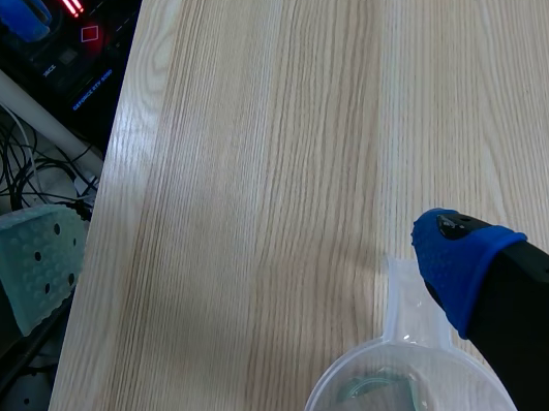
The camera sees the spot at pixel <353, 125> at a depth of 12.2 in.
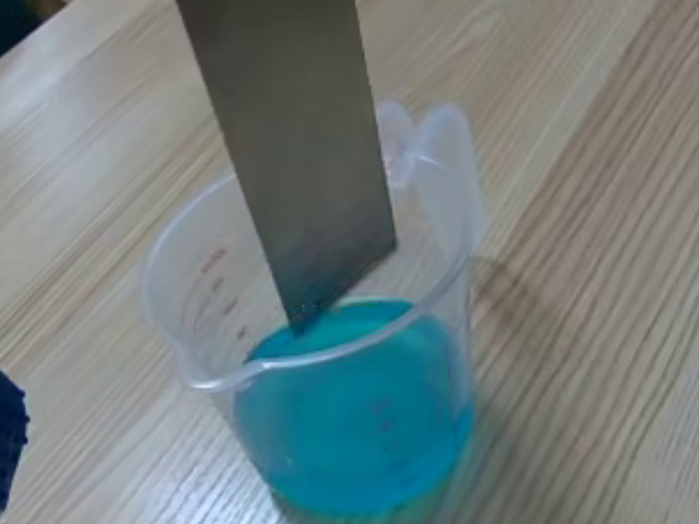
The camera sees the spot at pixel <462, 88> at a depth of 18.1 in.
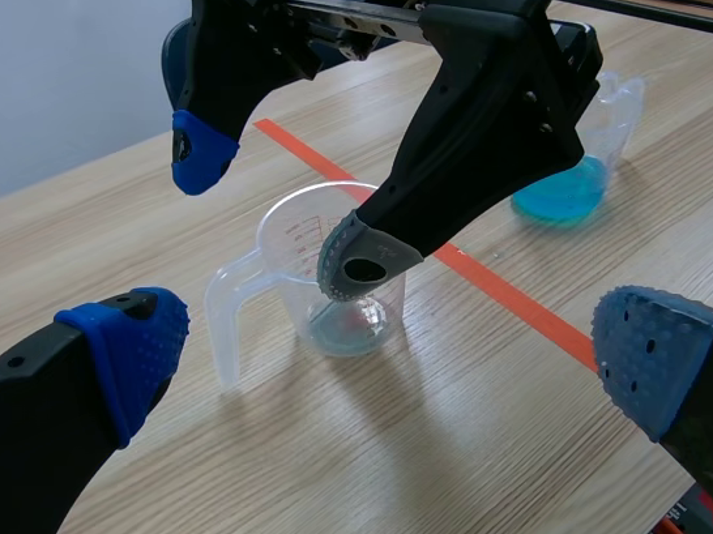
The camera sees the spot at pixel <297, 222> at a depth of 13.6 in.
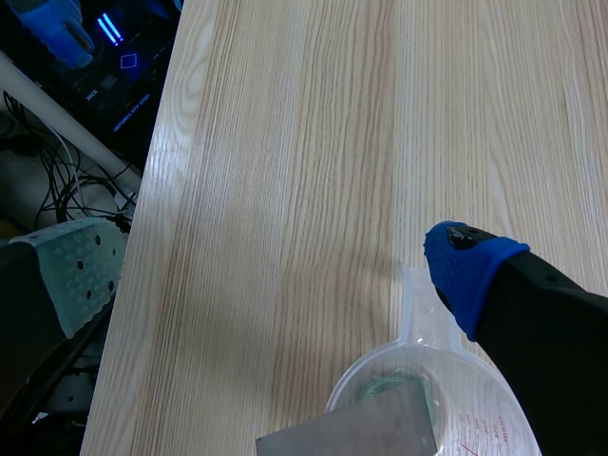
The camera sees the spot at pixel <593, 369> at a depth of 2.5 in.
